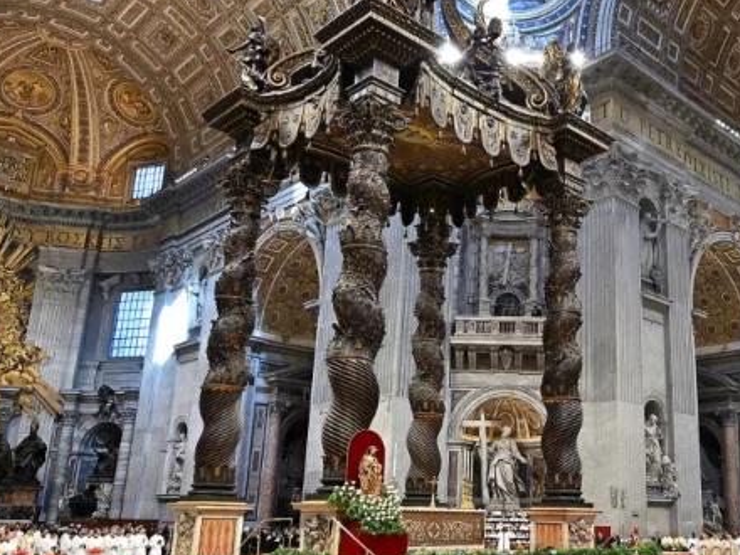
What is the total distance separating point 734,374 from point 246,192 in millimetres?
16788

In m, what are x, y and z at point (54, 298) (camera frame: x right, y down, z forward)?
(-9.42, 0.79, 26.95)

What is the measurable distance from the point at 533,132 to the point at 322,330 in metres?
9.86

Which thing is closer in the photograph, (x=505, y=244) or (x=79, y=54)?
(x=505, y=244)

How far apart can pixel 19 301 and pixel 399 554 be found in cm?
2173

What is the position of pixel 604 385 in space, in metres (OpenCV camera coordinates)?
(5.21, 2.37, 15.94)

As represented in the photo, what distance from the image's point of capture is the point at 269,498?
2097 cm

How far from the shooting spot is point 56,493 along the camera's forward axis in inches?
972

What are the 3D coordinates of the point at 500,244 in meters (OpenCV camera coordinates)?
(3.41, -0.79, 18.85)

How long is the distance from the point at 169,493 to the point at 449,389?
347 inches

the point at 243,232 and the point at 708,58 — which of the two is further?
the point at 708,58

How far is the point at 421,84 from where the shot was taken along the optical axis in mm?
8429

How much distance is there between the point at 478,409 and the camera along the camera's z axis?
666 inches

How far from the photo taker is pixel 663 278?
58.7 feet

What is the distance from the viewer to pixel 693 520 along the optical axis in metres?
16.1

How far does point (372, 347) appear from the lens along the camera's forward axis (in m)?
7.54

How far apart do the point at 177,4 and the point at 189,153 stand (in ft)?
15.1

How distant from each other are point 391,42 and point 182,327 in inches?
674

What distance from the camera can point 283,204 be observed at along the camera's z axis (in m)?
22.0

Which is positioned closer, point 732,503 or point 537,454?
point 537,454

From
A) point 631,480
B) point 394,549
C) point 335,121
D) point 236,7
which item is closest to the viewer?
point 394,549

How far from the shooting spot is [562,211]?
953 centimetres

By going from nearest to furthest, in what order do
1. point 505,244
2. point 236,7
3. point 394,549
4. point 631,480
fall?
point 394,549 < point 631,480 < point 505,244 < point 236,7
